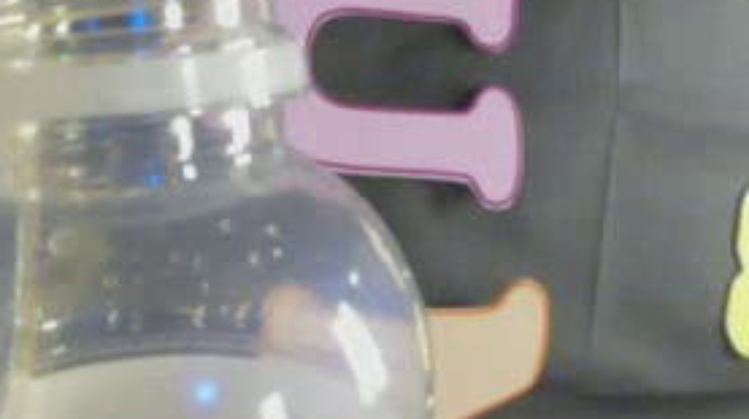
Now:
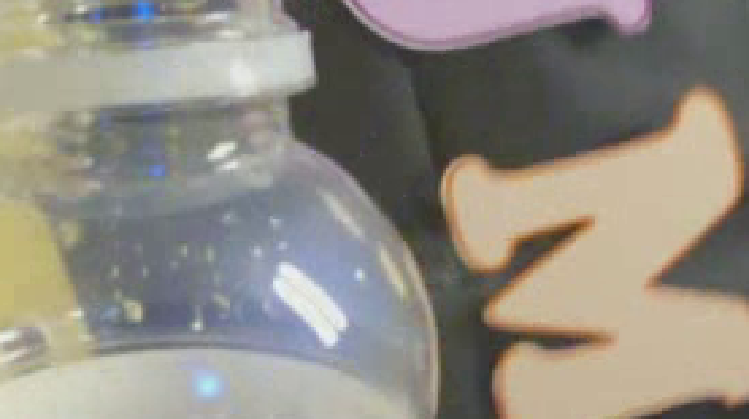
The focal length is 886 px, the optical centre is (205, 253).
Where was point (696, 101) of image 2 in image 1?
[524, 289]
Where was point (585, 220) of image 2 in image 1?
hidden
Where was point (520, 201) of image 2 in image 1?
hidden
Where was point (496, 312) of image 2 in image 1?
out of view
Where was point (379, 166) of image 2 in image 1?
hidden
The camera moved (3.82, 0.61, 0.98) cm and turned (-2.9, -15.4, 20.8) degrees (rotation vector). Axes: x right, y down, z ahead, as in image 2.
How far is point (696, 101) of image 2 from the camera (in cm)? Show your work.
Same point in image 1: (524, 289)
Lens distortion: too large to triangulate
Depth ≈ 74.0 cm
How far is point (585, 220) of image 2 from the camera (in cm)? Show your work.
Same point in image 1: hidden, so can't triangulate
Depth ≈ 75.6 cm
